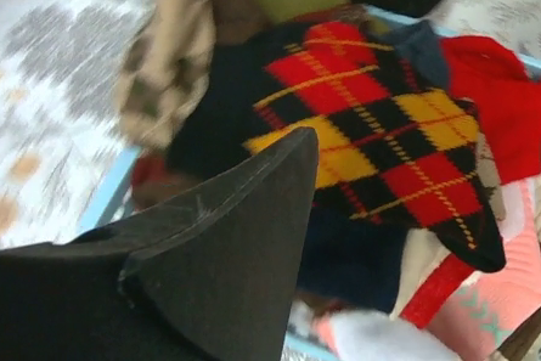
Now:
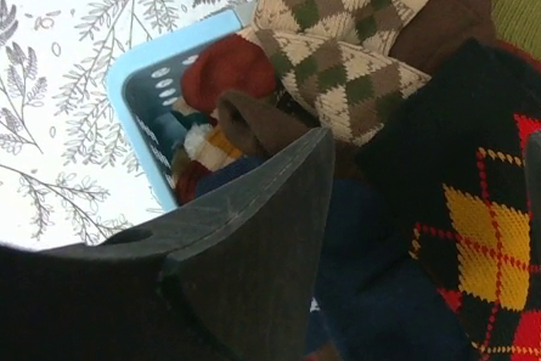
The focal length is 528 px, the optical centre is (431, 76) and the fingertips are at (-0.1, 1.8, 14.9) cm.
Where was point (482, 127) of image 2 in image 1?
[249, 91]
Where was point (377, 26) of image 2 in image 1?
[192, 80]
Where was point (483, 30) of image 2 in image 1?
[259, 27]
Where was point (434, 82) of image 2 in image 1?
[211, 87]
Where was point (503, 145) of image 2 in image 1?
[269, 89]
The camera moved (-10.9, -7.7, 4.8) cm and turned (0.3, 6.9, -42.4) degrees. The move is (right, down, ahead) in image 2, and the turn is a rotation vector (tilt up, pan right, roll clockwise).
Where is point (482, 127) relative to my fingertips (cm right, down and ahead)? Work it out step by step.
Same point in image 1: (249, 91)
Lens distortion: small
Corrected for the turn = (249, 91) rotated by (-0.3, -6.9, 42.4) degrees = (219, -62)
Parallax in x = 219 − 482 = -263 px
Pixels from centre = 219 − 431 = -212 px
Depth = (focal length × move right − pixels from centre × move ahead) ÷ parallax = (528 × (-10.9) − (-212) × 4.8) ÷ (-263) = (-5755.2 − (-1017.6)) ÷ (-263) = -4737.6 ÷ (-263) = 18.0 cm
Right of the camera = (x − centre x) × depth ÷ focal length = (482 − 431) × 18.0 ÷ 528 = 1.7 cm
Down from the camera = (y − centre y) × depth ÷ focal length = (127 − 76) × 18.0 ÷ 528 = 1.7 cm
Offset = (right, down, depth) − fingertips = (1.7, 1.7, 18.0) − (-0.1, 1.8, 14.9) = (1.8, -0.1, 3.1) cm
Between the fingers? no
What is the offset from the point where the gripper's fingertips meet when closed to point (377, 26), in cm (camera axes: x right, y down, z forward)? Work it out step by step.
Same point in image 1: (192, 80)
Lens distortion: small
Corrected for the turn = (192, 80) rotated by (-0.3, -6.9, 42.4) degrees = (181, -112)
Parallax in x = 181 − 377 = -196 px
Pixels from centre = 181 − 431 = -250 px
Depth = (focal length × move right − pixels from centre × move ahead) ÷ parallax = (528 × (-10.9) − (-250) × 4.8) ÷ (-196) = (-5755.2 − (-1200)) ÷ (-196) = -4555.2 ÷ (-196) = 23.2 cm
Right of the camera = (x − centre x) × depth ÷ focal length = (377 − 431) × 23.2 ÷ 528 = -2.4 cm
Down from the camera = (y − centre y) × depth ÷ focal length = (26 − 76) × 23.2 ÷ 528 = -2.2 cm
Offset = (right, down, depth) − fingertips = (-2.4, -2.2, 23.2) − (-0.1, 1.8, 14.9) = (-2.3, -4.0, 8.3) cm
Between the fingers? no
